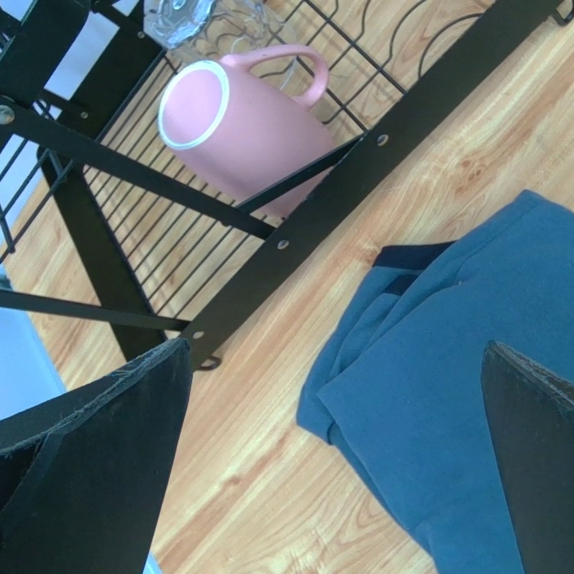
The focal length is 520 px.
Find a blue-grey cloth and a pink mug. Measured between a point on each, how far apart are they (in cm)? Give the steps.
Blue-grey cloth: at (564, 347), depth ≈ 27.5 cm
Pink mug: at (233, 120), depth ≈ 30.7 cm
Difference in the image plane ≈ 22.5 cm
Depth difference = 30.7 − 27.5 = 3.2 cm
Distance = √(difference in the image plane² + depth difference²) = √(22.5² + 3.2²) = 22.7 cm
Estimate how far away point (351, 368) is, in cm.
34.4
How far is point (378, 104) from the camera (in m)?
0.400
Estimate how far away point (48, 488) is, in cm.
7.6
